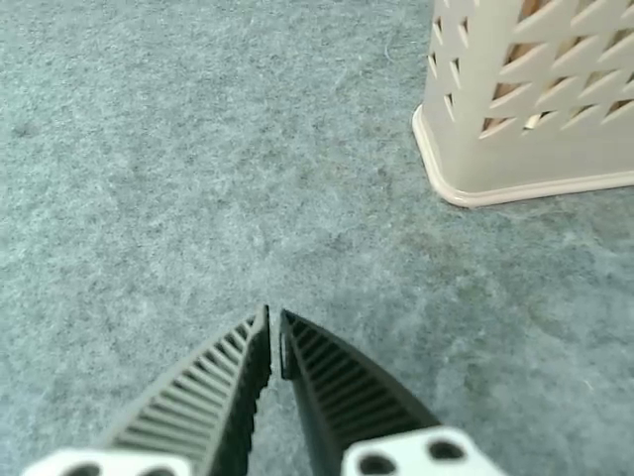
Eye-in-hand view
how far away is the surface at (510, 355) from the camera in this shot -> 16.4 cm or so.
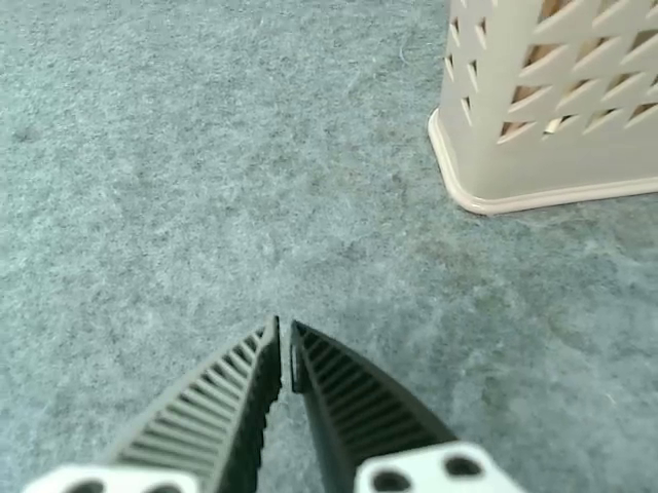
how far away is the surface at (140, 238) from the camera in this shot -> 21.1 cm or so.
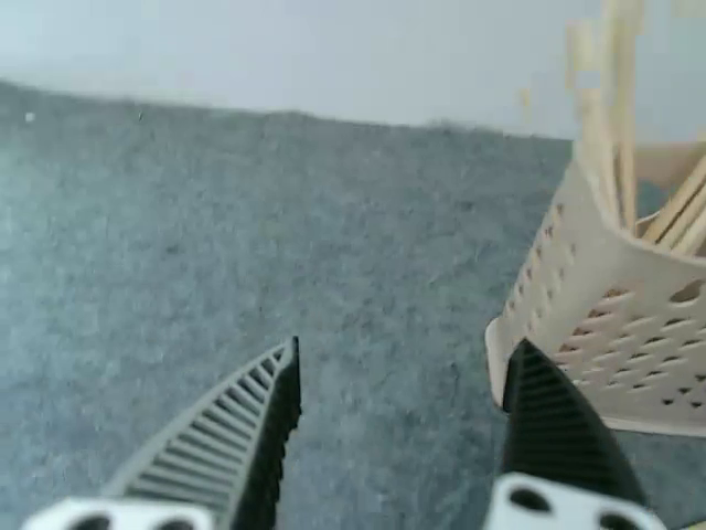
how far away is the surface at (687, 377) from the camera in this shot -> 25.8 cm or so.
